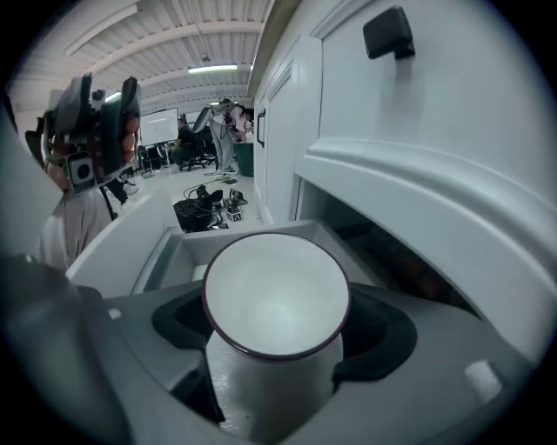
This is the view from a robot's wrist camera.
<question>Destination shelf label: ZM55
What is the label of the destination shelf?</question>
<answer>ZM55</answer>
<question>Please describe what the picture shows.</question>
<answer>A gripper holds a cup near an open drawer in white cabinetry, with another handheld device on the left and a cluttered room in the background.</answer>
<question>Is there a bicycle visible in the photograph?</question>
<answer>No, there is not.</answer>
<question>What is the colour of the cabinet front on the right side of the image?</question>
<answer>White</answer>
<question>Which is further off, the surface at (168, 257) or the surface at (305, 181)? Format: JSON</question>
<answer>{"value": "surface at (305, 181)"}</answer>
